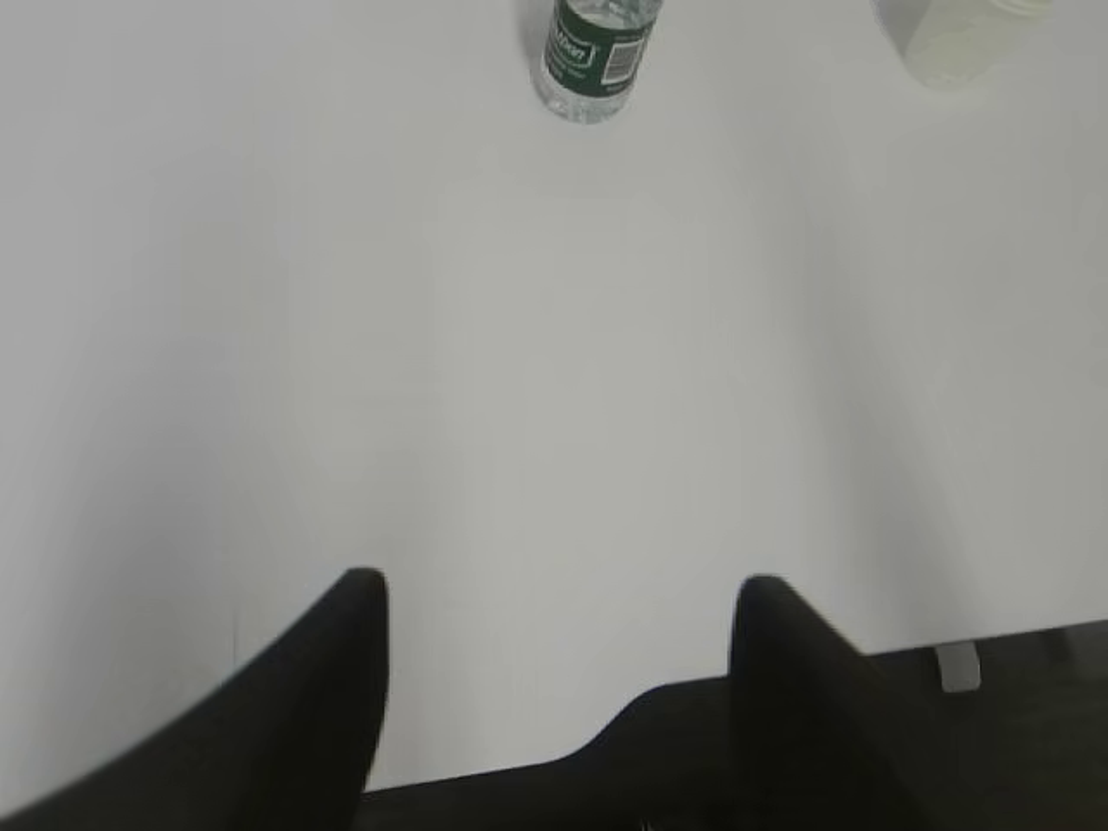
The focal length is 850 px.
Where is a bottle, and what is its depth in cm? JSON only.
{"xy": [594, 56], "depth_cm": 46.6}
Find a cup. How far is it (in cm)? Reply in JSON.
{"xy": [949, 45], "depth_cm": 54.7}
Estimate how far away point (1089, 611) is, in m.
0.439
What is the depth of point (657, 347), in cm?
46.2
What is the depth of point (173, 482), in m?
0.391
